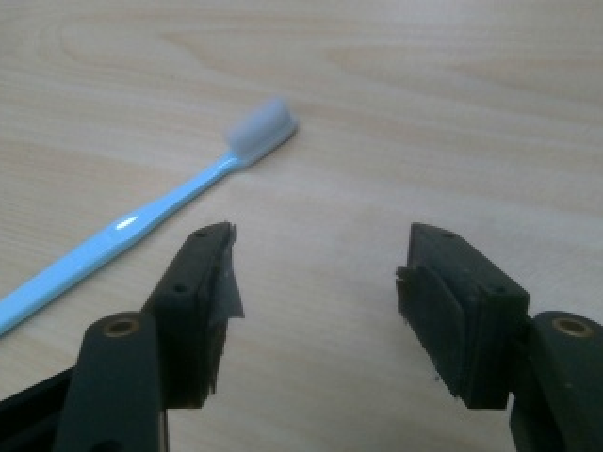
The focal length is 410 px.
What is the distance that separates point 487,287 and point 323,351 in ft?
0.247

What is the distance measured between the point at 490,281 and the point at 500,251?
0.070 metres

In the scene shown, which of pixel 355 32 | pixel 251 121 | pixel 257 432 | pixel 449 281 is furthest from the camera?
pixel 355 32

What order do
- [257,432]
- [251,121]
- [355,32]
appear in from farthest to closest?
[355,32]
[251,121]
[257,432]

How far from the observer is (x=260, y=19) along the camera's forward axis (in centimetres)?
19.4

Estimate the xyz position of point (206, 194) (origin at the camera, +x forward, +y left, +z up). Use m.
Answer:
(0.165, 0.039, 0.013)

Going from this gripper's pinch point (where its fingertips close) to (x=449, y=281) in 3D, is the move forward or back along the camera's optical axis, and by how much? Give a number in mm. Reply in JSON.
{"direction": "back", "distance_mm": 34}

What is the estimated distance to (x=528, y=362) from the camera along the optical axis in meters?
0.067

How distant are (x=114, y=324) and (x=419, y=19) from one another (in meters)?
0.171

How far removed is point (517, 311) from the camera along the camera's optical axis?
69 millimetres

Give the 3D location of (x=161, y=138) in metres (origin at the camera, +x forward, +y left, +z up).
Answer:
(0.180, 0.063, 0.039)

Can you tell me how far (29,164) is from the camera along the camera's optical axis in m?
0.191

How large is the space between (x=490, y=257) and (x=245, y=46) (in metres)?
0.139

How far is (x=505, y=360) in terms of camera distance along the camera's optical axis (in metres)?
0.072

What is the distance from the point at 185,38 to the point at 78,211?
99 millimetres

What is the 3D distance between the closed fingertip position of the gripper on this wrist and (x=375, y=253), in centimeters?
3.7

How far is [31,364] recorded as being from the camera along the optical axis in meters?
0.153

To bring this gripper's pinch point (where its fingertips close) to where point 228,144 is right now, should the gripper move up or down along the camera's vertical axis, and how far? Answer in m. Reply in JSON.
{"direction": "up", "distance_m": 0.039}

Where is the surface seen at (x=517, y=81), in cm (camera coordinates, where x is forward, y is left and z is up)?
(15.5, -8.0, 5.4)

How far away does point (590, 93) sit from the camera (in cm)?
14.8

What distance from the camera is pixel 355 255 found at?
14.4cm

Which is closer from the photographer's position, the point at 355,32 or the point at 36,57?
the point at 355,32

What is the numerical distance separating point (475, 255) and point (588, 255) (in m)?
0.071

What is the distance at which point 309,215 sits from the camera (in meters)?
0.153

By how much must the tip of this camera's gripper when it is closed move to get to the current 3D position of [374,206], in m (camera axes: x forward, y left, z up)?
(0.036, -0.023, 0.014)

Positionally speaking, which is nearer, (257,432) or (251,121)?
(257,432)

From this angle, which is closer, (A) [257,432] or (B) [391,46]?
(A) [257,432]
